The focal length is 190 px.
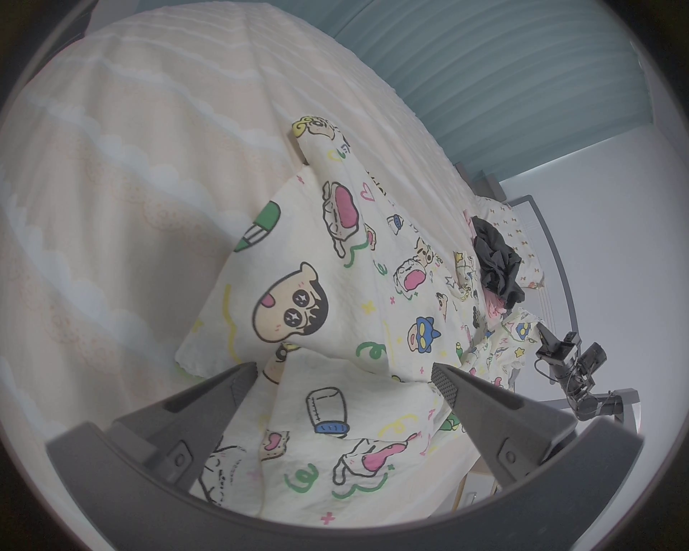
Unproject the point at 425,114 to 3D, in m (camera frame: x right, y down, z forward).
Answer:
(0.568, -1.124, 0.978)

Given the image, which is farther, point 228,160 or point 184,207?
point 228,160

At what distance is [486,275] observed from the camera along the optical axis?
535 millimetres

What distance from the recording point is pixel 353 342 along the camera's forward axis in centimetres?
10.9

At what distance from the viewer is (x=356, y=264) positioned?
0.117 m

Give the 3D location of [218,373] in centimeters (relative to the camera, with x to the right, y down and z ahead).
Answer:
(-6.1, 4.7, 7.2)

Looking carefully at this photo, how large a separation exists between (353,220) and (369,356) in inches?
3.38

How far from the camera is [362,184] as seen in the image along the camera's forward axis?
0.182 meters

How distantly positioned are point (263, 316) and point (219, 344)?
2.7 centimetres

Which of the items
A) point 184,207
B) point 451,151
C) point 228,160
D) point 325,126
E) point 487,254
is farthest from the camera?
point 451,151

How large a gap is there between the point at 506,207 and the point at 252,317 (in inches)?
66.32

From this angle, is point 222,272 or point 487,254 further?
point 487,254

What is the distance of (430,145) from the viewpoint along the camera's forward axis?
0.654 meters

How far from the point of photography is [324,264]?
0.389 ft

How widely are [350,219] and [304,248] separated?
0.116ft

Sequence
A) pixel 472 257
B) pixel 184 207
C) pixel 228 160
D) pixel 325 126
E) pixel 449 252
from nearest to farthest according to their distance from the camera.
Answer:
pixel 184 207, pixel 228 160, pixel 325 126, pixel 449 252, pixel 472 257

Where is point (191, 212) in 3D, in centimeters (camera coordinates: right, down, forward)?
(-8.6, -3.6, 8.3)

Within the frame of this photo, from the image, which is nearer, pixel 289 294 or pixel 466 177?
pixel 289 294

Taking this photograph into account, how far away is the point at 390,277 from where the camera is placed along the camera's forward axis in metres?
0.177

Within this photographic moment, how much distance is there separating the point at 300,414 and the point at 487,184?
199.5cm

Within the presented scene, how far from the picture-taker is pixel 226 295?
8.5cm

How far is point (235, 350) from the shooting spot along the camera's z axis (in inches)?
3.16

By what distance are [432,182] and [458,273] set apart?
25.4 cm
